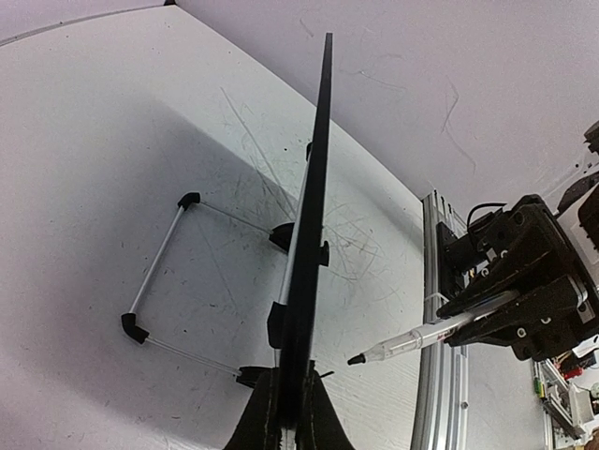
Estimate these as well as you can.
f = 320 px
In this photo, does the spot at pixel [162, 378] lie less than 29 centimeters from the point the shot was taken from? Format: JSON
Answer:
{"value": true}
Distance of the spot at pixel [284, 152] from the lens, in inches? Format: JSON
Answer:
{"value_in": 18.0}
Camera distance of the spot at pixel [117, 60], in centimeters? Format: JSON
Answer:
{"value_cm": 35.9}
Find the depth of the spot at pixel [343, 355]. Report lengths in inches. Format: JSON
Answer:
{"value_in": 12.4}
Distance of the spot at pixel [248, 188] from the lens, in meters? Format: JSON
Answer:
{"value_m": 0.372}
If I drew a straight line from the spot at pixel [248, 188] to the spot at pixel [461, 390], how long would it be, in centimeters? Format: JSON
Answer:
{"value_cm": 41.3}
